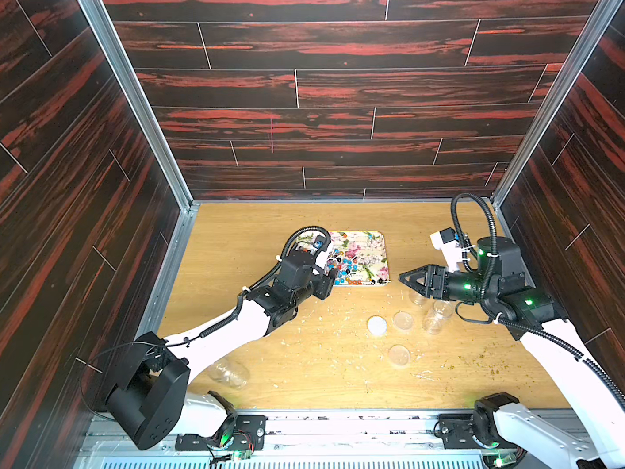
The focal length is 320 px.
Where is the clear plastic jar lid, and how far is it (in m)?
(403, 321), 0.926 m
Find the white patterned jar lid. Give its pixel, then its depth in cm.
(377, 326), 90.7 cm
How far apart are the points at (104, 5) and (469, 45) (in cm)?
88.9
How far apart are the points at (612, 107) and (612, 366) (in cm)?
60.7
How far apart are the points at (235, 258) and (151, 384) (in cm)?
61.6
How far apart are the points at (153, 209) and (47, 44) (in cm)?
49.8
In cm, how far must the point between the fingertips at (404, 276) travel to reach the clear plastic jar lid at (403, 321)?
26.2
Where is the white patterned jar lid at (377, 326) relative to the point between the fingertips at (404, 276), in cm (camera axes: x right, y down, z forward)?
-3.1, 16.5, 18.7
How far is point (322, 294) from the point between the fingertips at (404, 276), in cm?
19.3
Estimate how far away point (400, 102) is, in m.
0.93
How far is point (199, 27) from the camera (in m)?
0.79
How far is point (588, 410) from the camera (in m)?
0.43
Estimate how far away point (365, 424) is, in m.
0.78
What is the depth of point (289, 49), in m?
0.82
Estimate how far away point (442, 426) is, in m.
0.75
